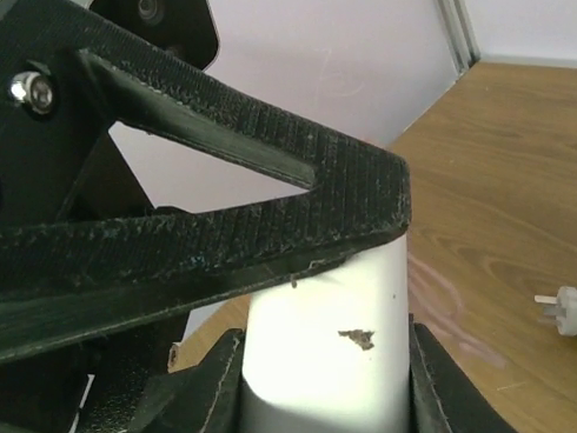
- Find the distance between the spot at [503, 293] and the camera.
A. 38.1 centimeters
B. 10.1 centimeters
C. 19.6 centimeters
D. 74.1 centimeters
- A
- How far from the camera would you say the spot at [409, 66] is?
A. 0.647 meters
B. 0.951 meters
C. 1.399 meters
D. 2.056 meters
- A
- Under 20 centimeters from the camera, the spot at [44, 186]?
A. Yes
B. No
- A
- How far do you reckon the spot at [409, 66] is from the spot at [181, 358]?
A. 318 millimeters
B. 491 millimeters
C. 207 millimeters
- B
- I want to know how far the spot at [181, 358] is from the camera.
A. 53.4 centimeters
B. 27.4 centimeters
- A
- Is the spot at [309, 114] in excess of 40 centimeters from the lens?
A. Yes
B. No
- A
